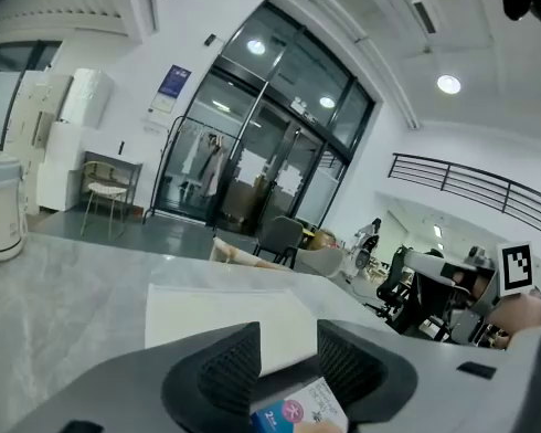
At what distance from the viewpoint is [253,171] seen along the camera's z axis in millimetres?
2964

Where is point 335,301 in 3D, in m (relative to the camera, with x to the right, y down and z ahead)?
(0.221, 0.289, 0.498)

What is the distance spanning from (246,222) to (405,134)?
16.717 ft

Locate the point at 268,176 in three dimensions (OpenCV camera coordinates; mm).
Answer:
(-36, -751, 3104)

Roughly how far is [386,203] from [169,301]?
5.68m

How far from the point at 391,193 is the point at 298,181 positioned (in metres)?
2.58

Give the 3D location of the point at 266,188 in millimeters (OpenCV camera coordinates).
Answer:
(-76, -532, 3160)

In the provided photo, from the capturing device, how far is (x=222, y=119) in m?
2.51

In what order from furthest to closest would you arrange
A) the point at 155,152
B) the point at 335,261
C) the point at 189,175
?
the point at 189,175 > the point at 155,152 > the point at 335,261

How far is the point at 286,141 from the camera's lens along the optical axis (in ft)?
9.93

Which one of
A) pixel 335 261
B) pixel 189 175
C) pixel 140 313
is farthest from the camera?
pixel 189 175

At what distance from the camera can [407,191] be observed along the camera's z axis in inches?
132.83

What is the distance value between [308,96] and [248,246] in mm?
3104

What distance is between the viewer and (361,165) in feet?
11.73

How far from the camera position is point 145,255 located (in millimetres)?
352

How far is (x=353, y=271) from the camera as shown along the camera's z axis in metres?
3.40

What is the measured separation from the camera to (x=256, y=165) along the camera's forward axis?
2.95 metres

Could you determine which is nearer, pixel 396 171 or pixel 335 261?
pixel 335 261

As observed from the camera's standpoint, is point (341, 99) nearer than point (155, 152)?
No

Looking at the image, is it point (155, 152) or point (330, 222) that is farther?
point (330, 222)

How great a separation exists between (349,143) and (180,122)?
3.57 m

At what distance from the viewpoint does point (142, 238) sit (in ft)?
5.49

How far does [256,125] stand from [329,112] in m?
1.72
